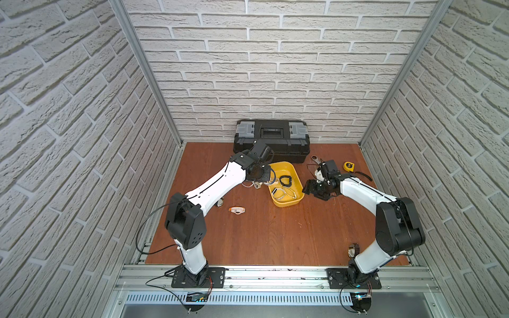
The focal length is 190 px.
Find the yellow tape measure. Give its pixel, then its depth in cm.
(349, 167), 108.5 cm
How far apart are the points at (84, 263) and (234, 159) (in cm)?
57.3
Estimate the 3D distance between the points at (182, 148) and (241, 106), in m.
0.48
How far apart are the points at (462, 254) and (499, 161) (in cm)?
33.0
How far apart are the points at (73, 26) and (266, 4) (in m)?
0.61
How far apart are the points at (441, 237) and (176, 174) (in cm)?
123.0
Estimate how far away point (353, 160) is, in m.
1.16
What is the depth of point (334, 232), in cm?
87.7
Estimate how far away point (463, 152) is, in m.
0.64
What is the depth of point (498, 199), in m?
0.54
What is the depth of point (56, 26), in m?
0.50
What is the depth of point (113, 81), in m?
0.70
